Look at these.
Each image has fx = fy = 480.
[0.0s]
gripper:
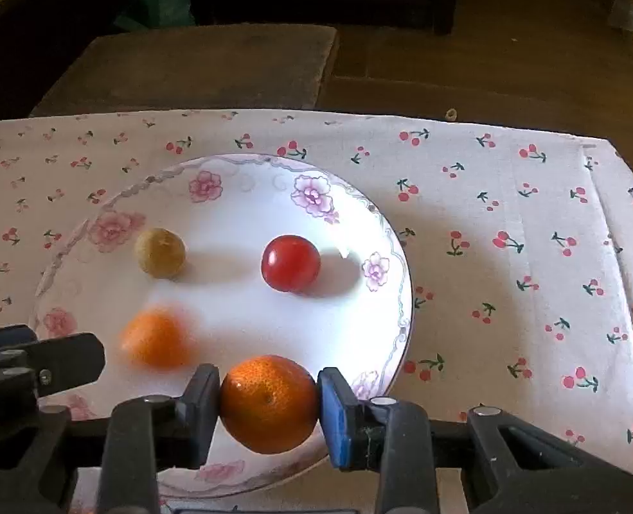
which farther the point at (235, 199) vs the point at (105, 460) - The point at (235, 199)
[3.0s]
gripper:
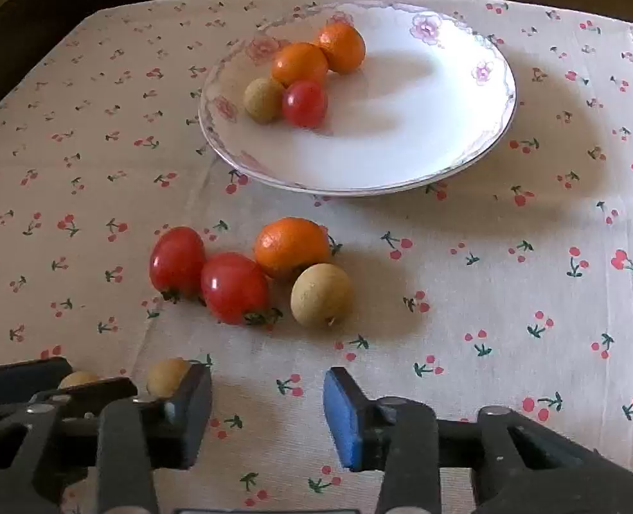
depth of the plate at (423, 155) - 261 mm
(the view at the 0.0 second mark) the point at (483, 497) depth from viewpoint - 70 mm
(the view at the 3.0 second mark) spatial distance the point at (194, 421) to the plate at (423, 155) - 205 mm
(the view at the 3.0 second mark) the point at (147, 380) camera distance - 208 mm
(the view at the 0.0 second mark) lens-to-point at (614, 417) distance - 192 mm
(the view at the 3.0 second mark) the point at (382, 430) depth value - 95 mm
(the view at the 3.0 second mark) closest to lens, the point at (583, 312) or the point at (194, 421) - The point at (194, 421)
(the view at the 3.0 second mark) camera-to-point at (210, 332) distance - 225 mm
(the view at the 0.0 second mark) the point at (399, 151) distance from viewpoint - 303 mm
